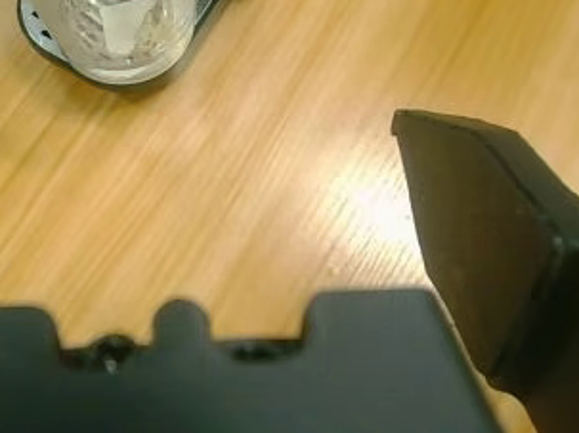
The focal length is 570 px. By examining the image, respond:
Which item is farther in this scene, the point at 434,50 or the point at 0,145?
the point at 434,50

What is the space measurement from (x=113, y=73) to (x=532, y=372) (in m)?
0.203

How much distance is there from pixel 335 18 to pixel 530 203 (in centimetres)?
22.7

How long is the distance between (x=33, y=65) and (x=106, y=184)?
0.240ft

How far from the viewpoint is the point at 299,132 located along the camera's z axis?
0.897 feet

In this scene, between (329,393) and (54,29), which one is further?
(54,29)

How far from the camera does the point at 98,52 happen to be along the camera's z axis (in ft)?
0.715

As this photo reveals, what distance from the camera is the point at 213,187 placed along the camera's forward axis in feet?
0.857

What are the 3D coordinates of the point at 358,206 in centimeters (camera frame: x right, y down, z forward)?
(3.0, -0.5, 26.9)

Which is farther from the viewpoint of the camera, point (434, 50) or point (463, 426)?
point (434, 50)

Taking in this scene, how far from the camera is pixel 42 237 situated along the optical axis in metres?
0.244

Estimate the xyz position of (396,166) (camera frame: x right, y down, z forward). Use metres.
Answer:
(0.048, -0.023, 0.276)

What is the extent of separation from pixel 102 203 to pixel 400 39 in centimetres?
16.7

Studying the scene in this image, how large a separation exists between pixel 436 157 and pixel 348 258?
0.157 m

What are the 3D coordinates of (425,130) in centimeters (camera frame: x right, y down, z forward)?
(2.5, -1.6, 11.3)

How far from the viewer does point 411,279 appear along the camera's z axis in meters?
0.265

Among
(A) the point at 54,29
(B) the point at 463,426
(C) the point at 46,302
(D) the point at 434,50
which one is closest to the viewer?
(B) the point at 463,426

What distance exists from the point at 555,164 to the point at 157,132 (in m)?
0.183

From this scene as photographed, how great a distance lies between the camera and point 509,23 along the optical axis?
301 millimetres

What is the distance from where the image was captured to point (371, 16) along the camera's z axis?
292mm

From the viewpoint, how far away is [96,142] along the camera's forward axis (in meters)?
0.258

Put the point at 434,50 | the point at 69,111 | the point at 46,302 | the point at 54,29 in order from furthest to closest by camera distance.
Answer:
the point at 434,50
the point at 69,111
the point at 46,302
the point at 54,29

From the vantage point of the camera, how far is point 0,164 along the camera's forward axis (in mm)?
248
